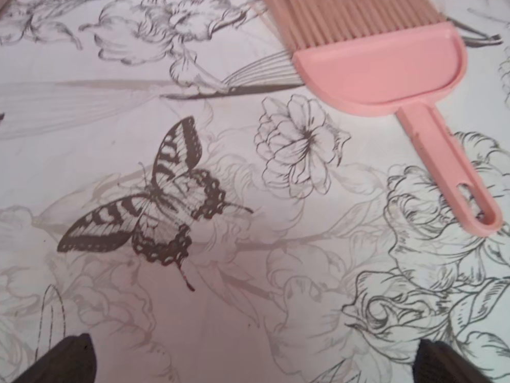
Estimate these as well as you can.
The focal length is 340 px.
the pink hand brush seen at (380, 54) distance along gripper axis	6.8in
shift to point the jaws at the pink hand brush seen at (380, 54)	3.3in right, then 1.7in up
